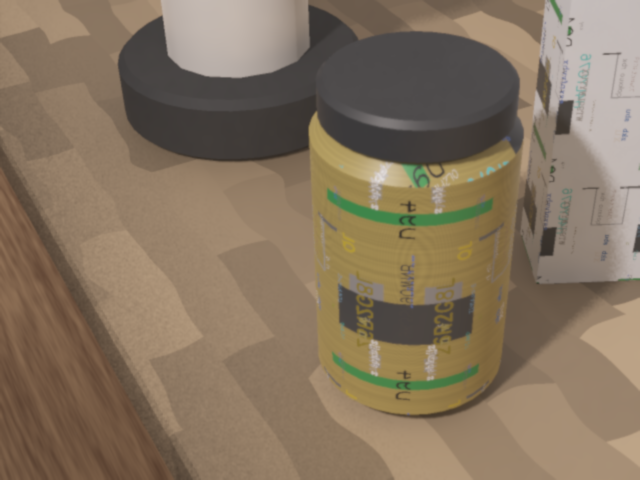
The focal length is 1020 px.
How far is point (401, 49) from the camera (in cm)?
33.1
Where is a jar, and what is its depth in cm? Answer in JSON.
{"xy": [414, 217], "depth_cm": 30.8}
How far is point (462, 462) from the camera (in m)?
0.349
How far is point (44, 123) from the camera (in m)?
0.545
